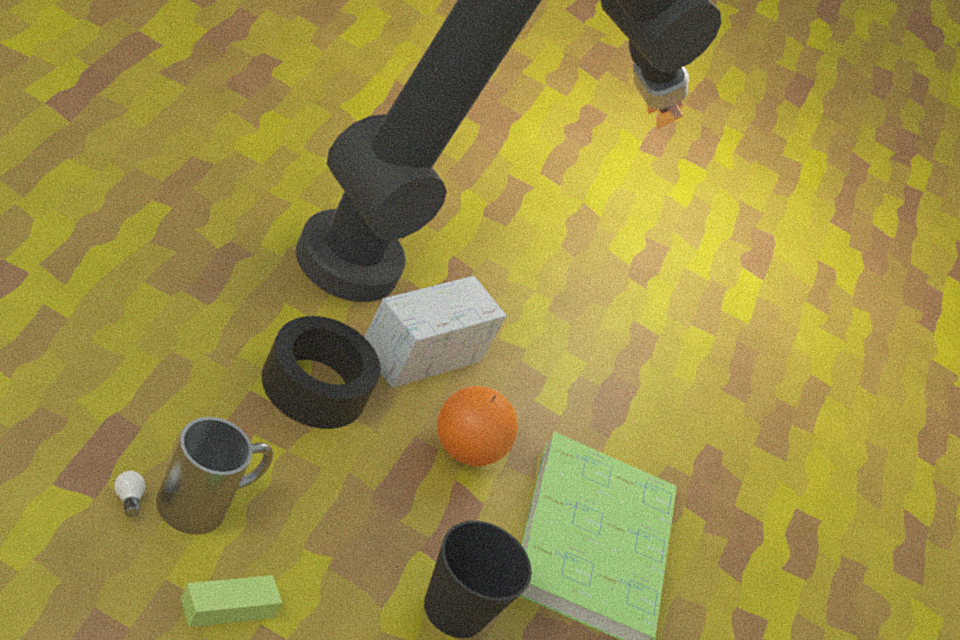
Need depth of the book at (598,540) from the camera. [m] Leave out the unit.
1.65
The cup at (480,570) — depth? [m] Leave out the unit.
1.55
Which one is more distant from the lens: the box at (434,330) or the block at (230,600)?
box
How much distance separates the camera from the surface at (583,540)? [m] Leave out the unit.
1.64
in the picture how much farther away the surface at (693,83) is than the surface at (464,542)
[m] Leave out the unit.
0.91
